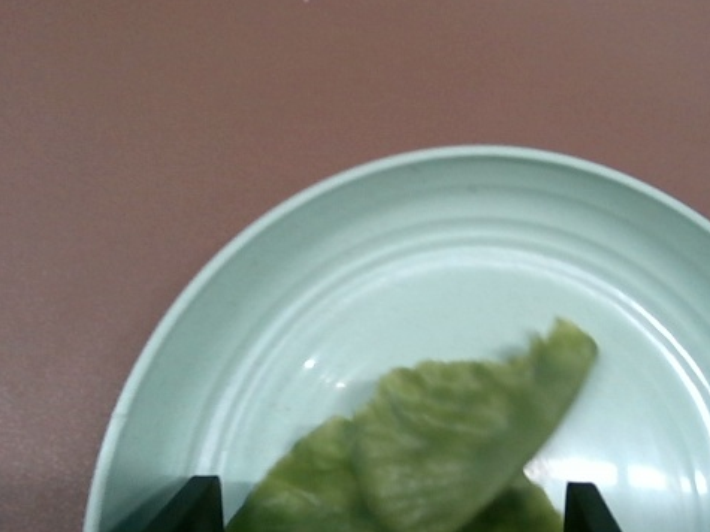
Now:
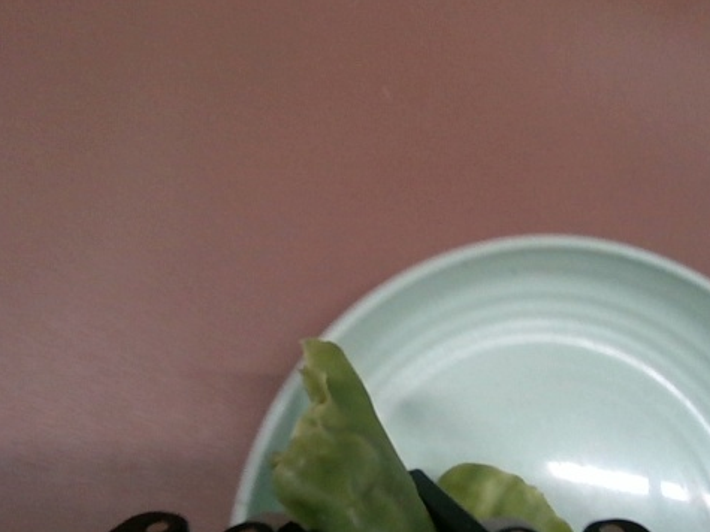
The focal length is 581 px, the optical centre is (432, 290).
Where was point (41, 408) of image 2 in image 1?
out of view
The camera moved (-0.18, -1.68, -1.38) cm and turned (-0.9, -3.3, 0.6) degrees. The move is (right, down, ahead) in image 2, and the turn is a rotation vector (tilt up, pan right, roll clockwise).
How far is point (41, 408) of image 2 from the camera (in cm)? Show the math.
Match in image 1: out of view, so can't triangulate
Depth by eye ≈ 17.7 cm
